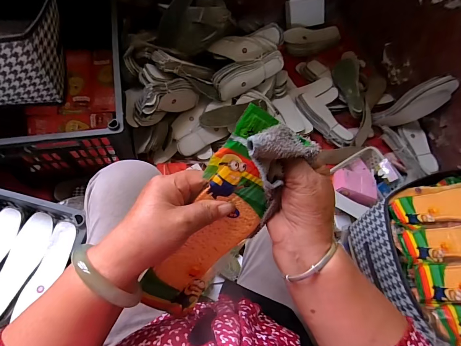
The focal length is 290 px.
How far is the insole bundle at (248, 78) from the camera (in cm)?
91.5
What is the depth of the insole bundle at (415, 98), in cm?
92.3
